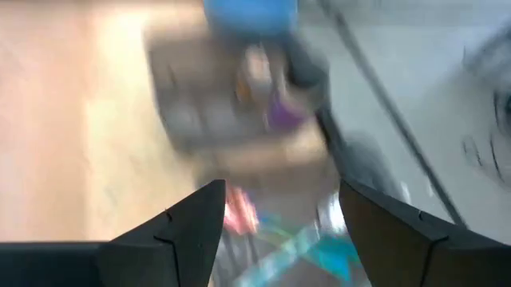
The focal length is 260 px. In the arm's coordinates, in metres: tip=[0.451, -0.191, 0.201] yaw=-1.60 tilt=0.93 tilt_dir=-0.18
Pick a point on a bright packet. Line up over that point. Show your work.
Bright packet: at (300, 243)
Spot straight below the gripper: (229, 257)
Error right in the image: about 0.079 m
Error up in the image: about 0.016 m
Image right, in the arm's axes = (cos(yaw), sin(yaw)) = (cos(-1.60), sin(-1.60)) = (-0.029, -1.000)
Image up, in the arm's axes = (-sin(yaw), cos(yaw)) = (1.000, -0.029)
Move = error right * image right + error up * image up = 0.079 * (-0.029, -1.000) + 0.016 * (1.000, -0.029) = (0.014, -0.079) m
Goal = tip + move = (0.451, -0.191) + (0.014, -0.079) = (0.465, -0.270) m
Distance to move = sqrt(0.014^2 + (-0.079)^2) = 0.080 m
Lined up to begin with (within 0.02 m)? 0.080 >= 0.02, so no
